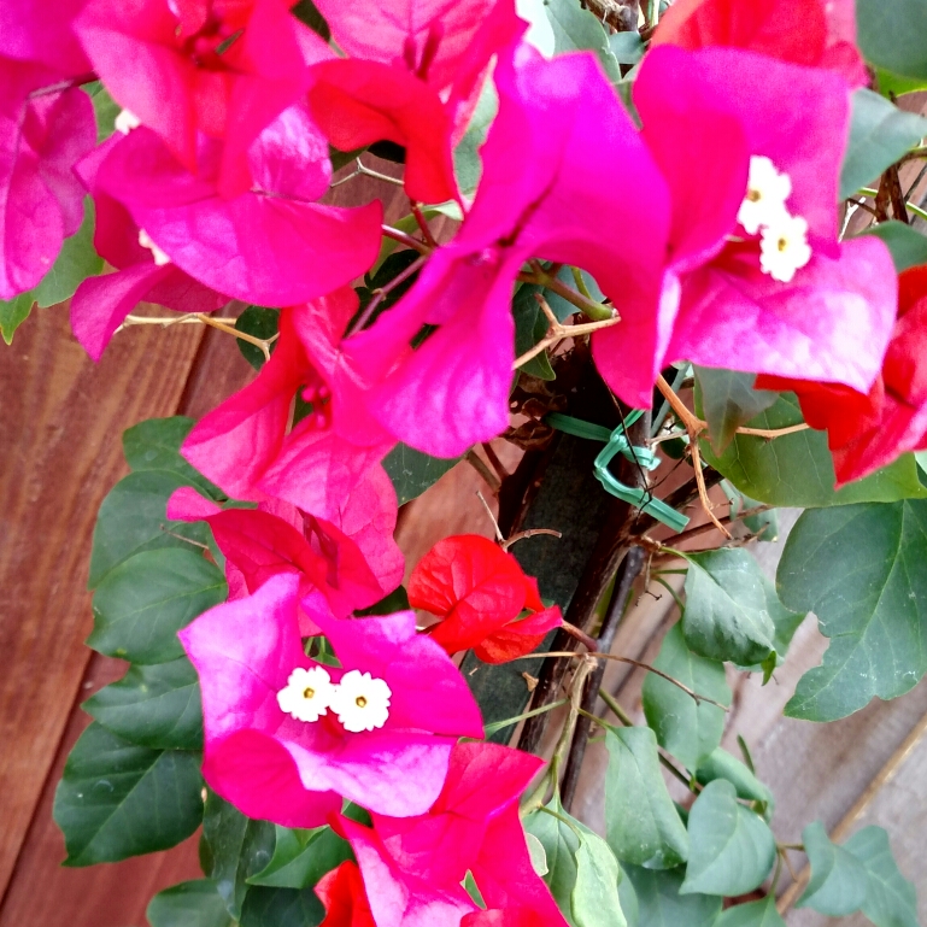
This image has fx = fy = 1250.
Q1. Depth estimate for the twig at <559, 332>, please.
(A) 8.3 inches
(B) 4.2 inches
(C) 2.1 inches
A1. (A)

